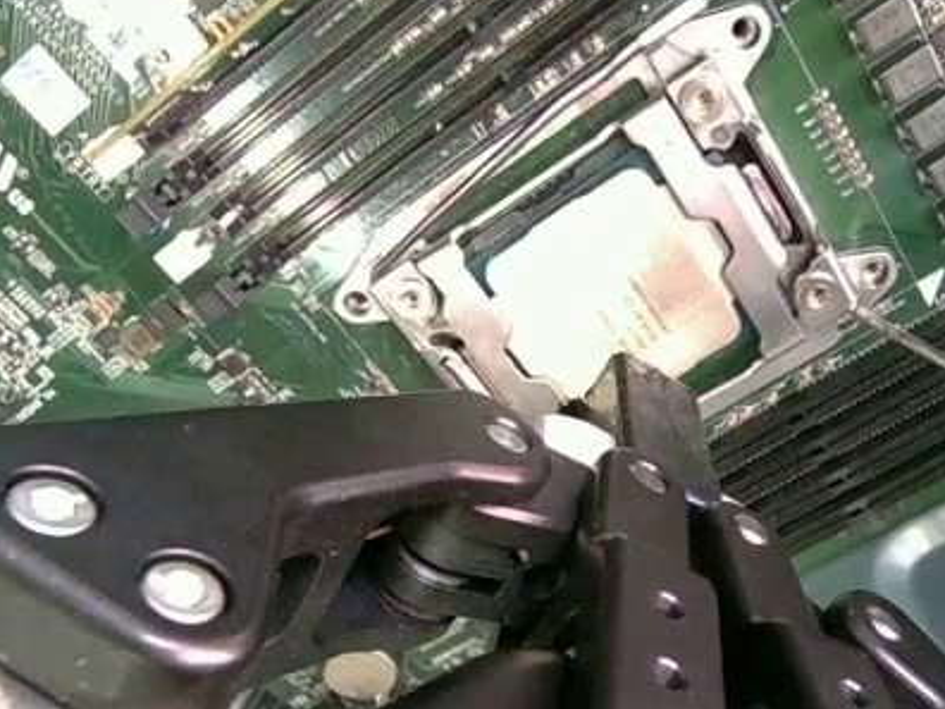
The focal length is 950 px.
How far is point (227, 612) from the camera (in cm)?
7.0
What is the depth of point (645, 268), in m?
0.189
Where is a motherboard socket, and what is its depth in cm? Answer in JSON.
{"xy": [609, 266], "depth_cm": 18.8}
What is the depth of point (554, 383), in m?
0.204
